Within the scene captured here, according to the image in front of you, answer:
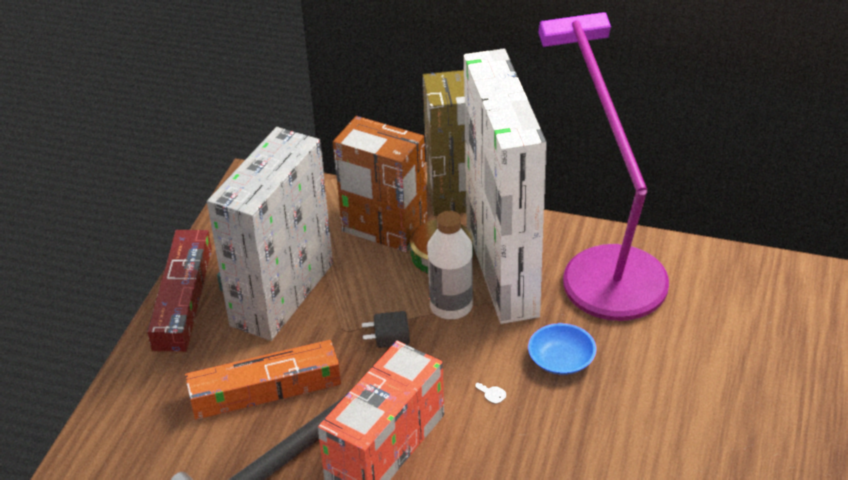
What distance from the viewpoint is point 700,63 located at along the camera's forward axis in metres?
2.085

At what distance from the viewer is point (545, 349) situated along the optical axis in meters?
1.719

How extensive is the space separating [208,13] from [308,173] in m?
1.955

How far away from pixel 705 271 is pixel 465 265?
34.3 cm

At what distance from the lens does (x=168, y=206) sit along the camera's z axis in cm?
296.9

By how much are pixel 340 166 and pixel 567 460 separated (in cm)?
51.0

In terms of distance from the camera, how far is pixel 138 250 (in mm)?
2865

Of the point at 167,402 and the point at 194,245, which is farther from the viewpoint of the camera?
the point at 194,245

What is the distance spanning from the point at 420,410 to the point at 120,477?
0.362 m

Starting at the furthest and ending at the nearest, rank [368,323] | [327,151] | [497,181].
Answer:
[327,151] → [368,323] → [497,181]

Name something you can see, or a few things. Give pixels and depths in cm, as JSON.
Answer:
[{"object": "key", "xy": [492, 394], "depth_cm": 166.7}]

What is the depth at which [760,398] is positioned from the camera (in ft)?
5.420

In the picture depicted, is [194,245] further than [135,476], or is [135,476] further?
[194,245]

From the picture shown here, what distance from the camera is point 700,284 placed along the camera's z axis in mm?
1804

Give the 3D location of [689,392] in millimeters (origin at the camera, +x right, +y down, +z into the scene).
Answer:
(326, 187, 1663)

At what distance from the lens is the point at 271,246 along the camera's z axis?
1.674 meters

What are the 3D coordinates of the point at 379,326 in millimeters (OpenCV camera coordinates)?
(-57, 110, 1727)

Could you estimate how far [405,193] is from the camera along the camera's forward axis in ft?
5.910
